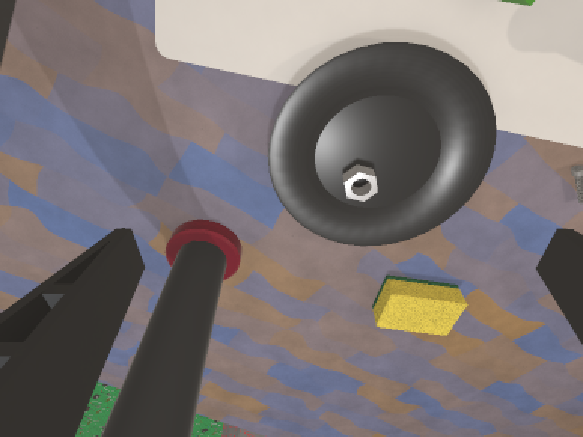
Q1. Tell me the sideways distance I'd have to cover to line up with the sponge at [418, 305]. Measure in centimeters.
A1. right: 14.0 centimeters

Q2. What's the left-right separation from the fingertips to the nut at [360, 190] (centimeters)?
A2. right: 5.5 centimeters

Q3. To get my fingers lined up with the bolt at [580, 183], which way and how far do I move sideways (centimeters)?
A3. right: 28.6 centimeters

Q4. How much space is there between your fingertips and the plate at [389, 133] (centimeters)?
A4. 27.5 centimeters

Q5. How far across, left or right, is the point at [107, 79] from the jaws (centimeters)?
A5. left: 19.0 centimeters

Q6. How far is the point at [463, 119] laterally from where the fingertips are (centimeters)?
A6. right: 14.3 centimeters

